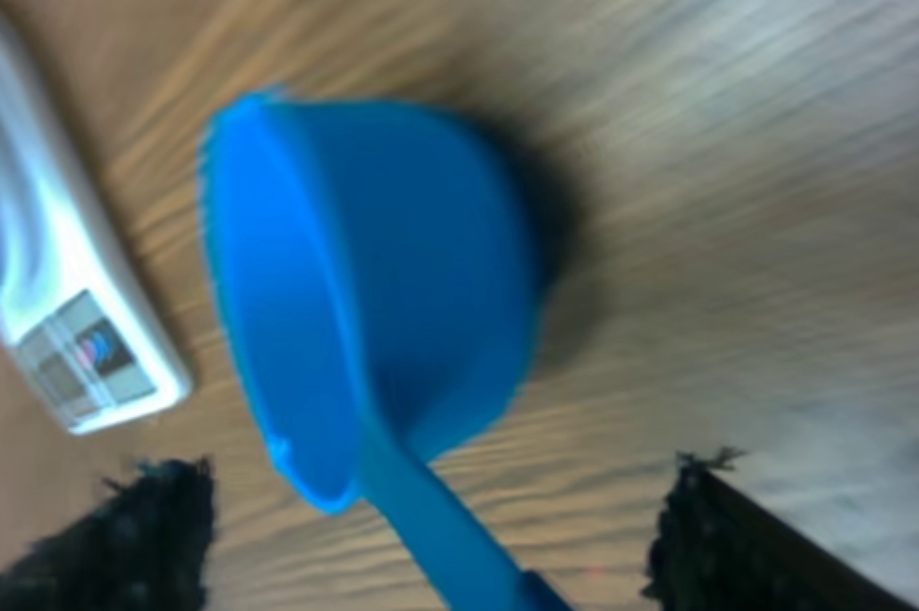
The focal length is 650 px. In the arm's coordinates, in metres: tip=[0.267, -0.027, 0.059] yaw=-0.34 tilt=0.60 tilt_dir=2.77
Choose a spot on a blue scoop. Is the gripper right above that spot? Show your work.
Blue scoop: at (374, 260)
Where the gripper would land: (624, 309)
Error right in the picture ≈ -0.024 m
Error up in the picture ≈ 0.026 m
Picture right, in the arm's axes = (cos(yaw), sin(yaw)) = (cos(-0.34), sin(-0.34)) = (0.943, -0.333)
Picture up, in the arm's axes = (-sin(yaw), cos(yaw)) = (0.333, 0.943)
Move = error right × picture right + error up × picture up = -0.024 × (0.943, -0.333) + 0.026 × (0.333, 0.943) = (-0.014, 0.033) m
New position = tip + move = (0.267, -0.027) + (-0.014, 0.033) = (0.253, 0.006) m
Length of the move = √((-0.014)² + 0.033²) = 0.036 m
Lined up (within 0.02 m)? 0.036 ≥ 0.02, so no
